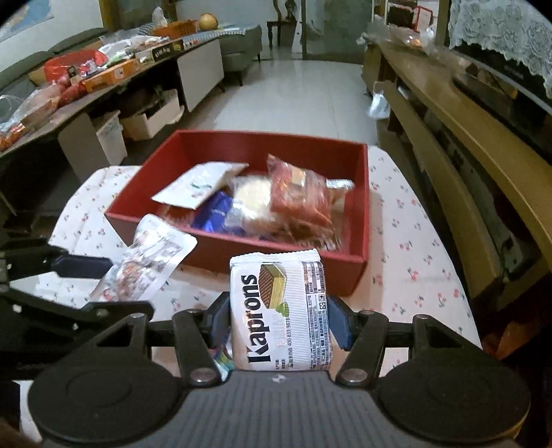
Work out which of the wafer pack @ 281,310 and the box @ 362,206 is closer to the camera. wafer pack
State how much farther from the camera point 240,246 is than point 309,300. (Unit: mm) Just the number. 92
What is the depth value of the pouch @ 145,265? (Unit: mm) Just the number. 171
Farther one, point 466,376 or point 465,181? point 465,181
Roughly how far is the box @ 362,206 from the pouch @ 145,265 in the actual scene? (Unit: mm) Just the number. 207
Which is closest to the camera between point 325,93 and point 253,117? point 253,117
